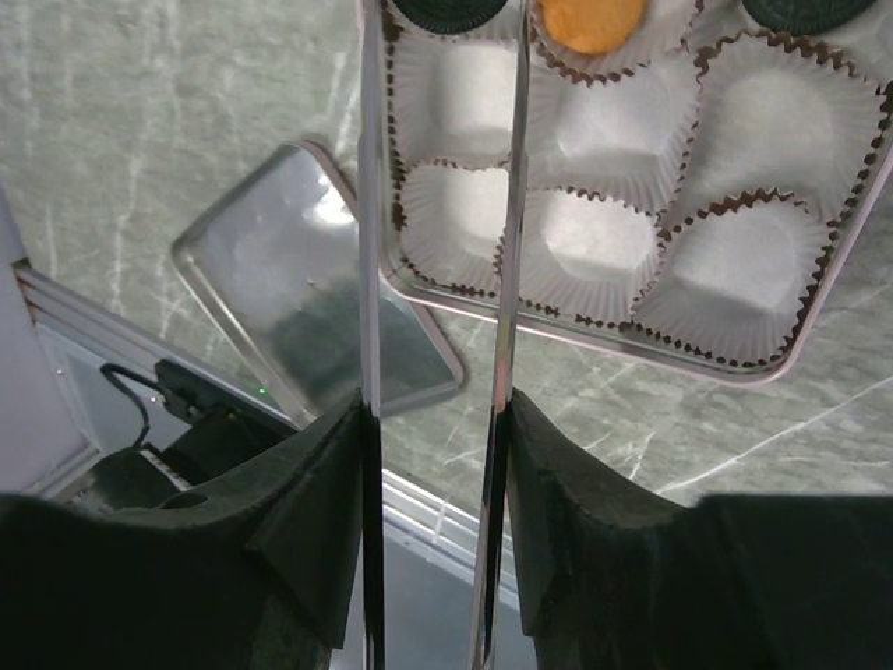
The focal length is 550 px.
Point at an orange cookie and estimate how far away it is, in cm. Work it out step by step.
Location: (590, 27)
Endpoints: (547, 27), (634, 27)
Size in the image = 634 - 547 = 87 px
Physical size: about 3.1 cm
Distance = focal length * physical size / size in the image = 550 * 3.1 / 87 = 19.6 cm
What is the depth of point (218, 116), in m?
0.334
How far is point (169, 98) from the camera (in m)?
0.344
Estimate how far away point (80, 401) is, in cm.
65.6
